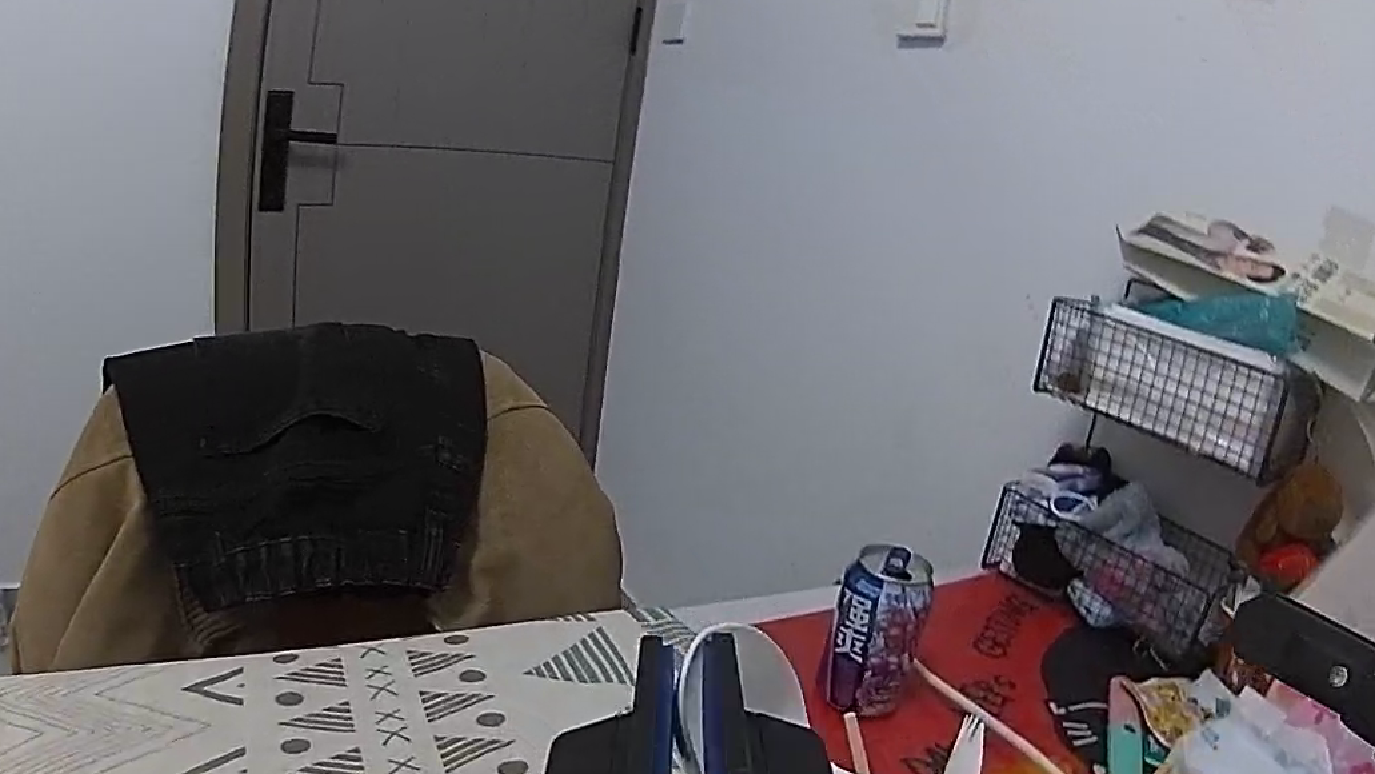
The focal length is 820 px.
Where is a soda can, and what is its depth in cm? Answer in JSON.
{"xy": [882, 606], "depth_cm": 52.0}
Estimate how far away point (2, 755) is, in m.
0.340
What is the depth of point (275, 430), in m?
0.568
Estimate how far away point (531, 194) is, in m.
1.695
